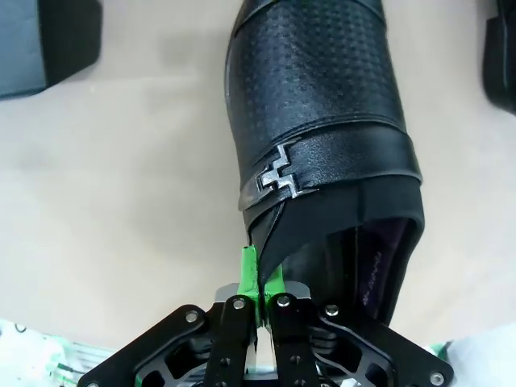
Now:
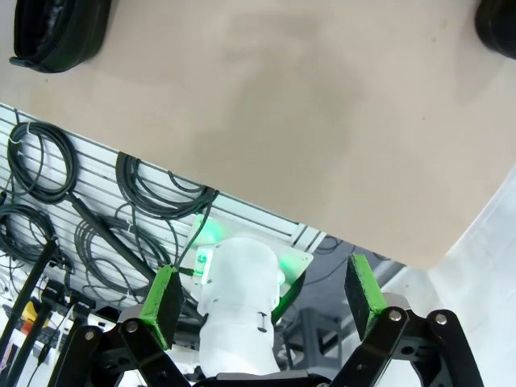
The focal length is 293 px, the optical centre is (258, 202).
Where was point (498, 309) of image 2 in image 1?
out of view
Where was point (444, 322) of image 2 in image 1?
on the gripper
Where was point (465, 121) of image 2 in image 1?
out of view
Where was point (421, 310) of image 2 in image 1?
[511, 299]
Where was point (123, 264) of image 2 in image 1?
out of view
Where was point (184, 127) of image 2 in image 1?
[401, 324]
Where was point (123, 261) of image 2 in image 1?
out of view
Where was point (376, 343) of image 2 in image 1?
on the gripper
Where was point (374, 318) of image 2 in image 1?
on the gripper
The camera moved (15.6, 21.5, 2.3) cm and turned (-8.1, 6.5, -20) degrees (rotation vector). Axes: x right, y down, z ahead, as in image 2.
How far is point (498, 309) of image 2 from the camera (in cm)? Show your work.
Same point in image 1: out of view, so can't triangulate
Estimated depth ≈ 89.3 cm
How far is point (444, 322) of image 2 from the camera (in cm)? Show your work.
Same point in image 1: it moves with the camera, so can't triangulate
Estimated depth ≈ 8.3 cm
